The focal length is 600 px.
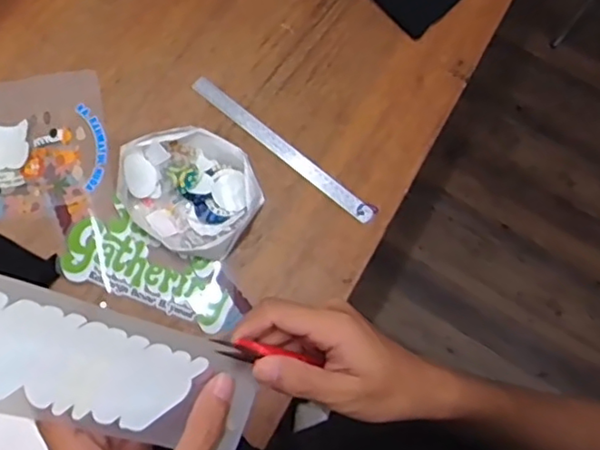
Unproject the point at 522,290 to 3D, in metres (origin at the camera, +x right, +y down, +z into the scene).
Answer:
(0.609, 0.179, 1.701)

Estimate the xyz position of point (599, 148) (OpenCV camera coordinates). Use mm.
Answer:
(903, -234, 1858)

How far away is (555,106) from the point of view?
1.890 meters

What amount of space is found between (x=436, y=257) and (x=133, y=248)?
42.72 inches

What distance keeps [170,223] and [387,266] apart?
1008mm

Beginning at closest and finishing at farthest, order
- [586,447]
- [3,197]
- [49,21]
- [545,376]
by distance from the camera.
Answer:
[586,447]
[3,197]
[49,21]
[545,376]

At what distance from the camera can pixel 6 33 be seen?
90.4 centimetres

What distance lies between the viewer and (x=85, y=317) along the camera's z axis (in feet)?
0.999

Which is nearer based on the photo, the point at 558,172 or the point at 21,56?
the point at 21,56

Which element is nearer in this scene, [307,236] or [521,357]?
[307,236]

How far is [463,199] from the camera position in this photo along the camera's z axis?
177.2 centimetres

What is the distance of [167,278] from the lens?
0.816 m

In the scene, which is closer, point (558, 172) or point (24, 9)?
point (24, 9)

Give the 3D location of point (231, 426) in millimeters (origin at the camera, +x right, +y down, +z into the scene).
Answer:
(-40, 117, 353)

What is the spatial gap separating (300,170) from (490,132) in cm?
111.4

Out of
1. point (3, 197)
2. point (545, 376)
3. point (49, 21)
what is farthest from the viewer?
point (545, 376)

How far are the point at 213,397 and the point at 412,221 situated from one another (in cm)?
144.7

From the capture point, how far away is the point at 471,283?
5.576ft

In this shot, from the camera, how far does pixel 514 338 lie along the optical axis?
168.7cm

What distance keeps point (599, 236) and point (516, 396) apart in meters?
1.556

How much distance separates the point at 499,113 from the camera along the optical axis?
186.5cm

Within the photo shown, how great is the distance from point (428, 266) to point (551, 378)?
17.01 inches

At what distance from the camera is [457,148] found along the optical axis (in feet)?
5.898
